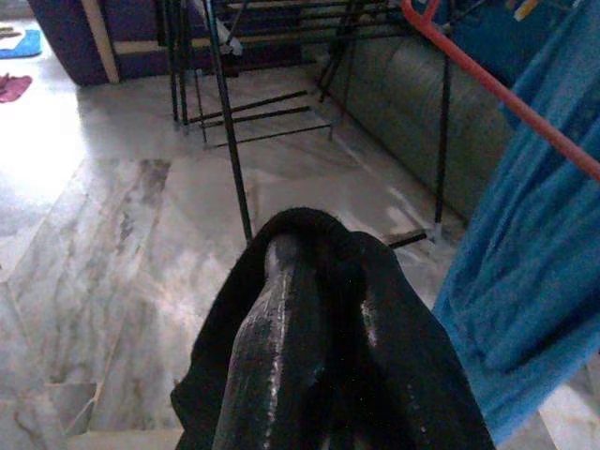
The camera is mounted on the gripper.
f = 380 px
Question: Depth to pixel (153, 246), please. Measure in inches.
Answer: 39.9 inches

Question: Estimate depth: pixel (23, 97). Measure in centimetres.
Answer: 149.7 centimetres

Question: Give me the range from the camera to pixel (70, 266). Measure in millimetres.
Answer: 954 millimetres

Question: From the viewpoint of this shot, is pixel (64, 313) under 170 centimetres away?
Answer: yes

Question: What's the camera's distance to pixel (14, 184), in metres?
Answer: 1.151 metres

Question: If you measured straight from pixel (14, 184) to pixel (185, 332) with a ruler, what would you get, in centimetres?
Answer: 77.6 centimetres

